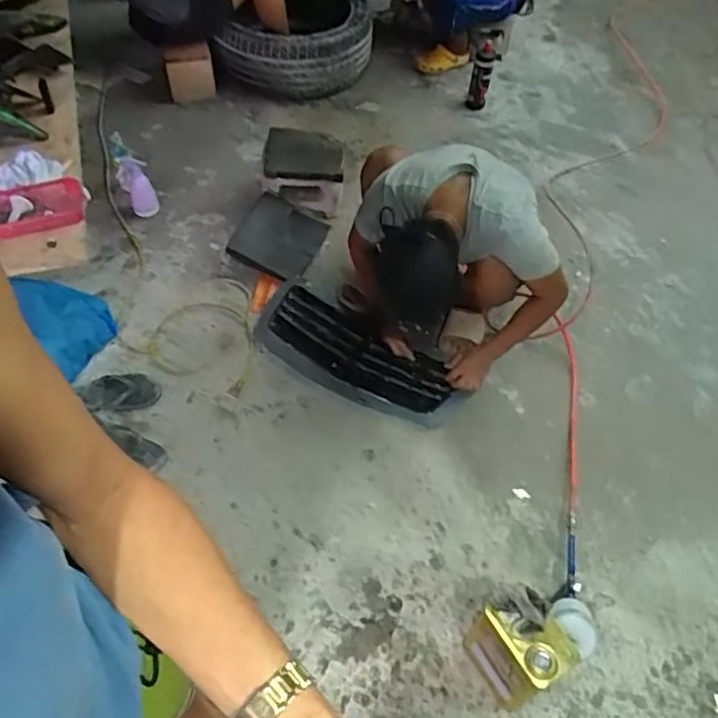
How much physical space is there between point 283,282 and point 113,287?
49.2 centimetres

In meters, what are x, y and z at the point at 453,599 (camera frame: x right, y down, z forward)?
(0.210, 0.534, 1.402)

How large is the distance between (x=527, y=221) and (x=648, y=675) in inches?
39.21

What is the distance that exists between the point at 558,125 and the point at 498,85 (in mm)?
335

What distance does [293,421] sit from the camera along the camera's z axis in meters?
1.65

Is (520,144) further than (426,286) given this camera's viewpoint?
Yes

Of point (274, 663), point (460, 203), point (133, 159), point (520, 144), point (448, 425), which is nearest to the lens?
point (274, 663)

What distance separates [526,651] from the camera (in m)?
1.11

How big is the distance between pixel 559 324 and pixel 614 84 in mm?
1361

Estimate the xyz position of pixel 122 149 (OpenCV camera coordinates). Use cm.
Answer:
(-74.6, -66.0, 199.2)

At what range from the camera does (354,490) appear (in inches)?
60.67

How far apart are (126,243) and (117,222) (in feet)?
0.34

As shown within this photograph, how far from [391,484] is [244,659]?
1.17 meters

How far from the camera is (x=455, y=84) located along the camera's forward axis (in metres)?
2.58

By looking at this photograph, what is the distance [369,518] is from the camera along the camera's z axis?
4.942ft

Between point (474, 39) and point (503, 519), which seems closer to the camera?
point (503, 519)

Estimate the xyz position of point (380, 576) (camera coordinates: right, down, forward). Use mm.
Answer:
(49, 488, 1418)

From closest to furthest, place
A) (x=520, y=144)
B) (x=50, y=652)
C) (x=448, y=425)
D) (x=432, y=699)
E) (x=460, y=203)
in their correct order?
1. (x=50, y=652)
2. (x=432, y=699)
3. (x=460, y=203)
4. (x=448, y=425)
5. (x=520, y=144)

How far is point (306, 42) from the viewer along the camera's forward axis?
2.33 metres

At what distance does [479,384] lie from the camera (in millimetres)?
1641

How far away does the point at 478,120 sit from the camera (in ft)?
8.14

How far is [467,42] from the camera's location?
2.45m
